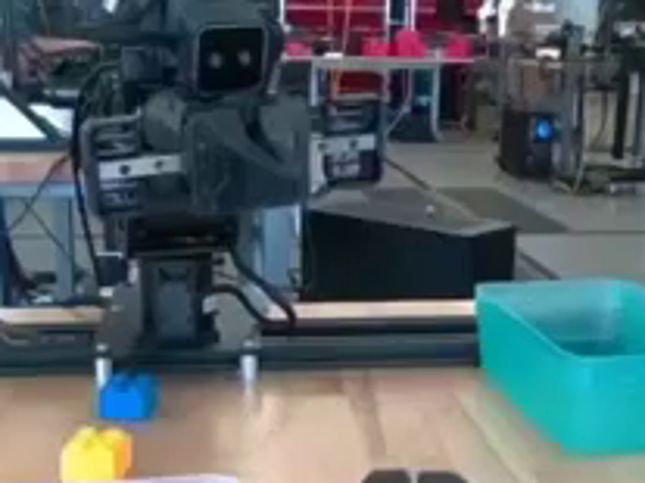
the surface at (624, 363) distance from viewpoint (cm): 60.3
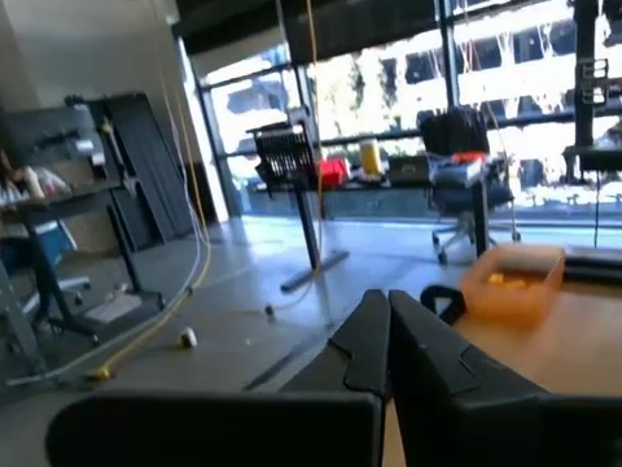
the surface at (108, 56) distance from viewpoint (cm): 441.9
